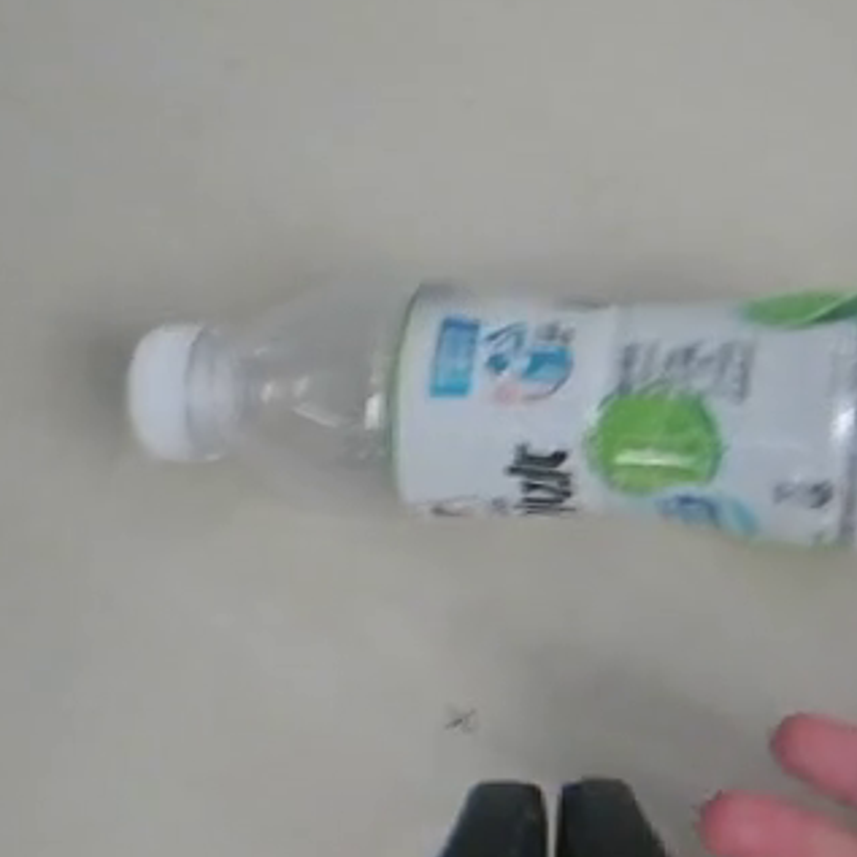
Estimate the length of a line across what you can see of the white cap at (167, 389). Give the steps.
Real size ≈ 4.0 cm
Endpoints: (160, 329), (176, 461)
Size in the image = sqrt((176 - 160)^2 + (461 - 329)^2) = 133 px
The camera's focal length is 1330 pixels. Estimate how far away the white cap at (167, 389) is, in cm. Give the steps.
Depth = focal length * real size / size in the image = 1330 * 4.0 / 133 = 40.0 cm
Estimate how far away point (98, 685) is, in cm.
41.1
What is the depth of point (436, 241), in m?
0.469
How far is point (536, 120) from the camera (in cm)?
48.7
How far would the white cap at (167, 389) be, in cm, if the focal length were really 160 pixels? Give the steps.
Depth = focal length * real size / size in the image = 160 * 4.0 / 133 = 4.8 cm
